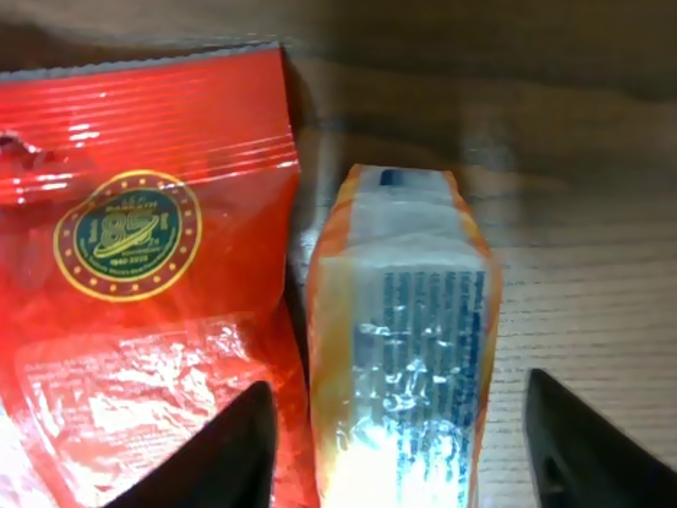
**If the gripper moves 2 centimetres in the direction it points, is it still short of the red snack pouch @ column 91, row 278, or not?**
No.

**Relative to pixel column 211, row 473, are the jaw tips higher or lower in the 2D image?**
In the 2D image, the jaw tips appear higher than pixel column 211, row 473.

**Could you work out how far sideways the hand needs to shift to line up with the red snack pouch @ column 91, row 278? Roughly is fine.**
My estimate is 6 centimetres to the left.

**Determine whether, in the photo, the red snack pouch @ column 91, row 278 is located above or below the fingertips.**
In the photo, the red snack pouch @ column 91, row 278 is above the fingertips.

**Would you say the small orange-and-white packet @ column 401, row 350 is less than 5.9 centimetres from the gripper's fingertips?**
Yes.

